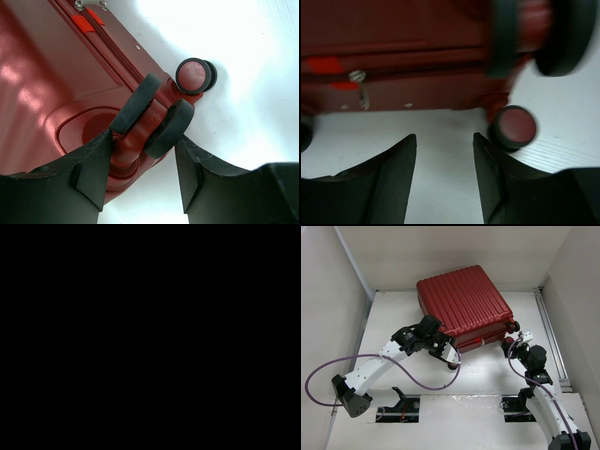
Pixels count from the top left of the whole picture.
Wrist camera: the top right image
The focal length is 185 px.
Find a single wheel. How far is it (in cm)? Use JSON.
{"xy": [515, 126], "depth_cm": 22.0}
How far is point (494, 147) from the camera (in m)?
0.11
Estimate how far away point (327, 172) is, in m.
0.27
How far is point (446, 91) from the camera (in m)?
0.23
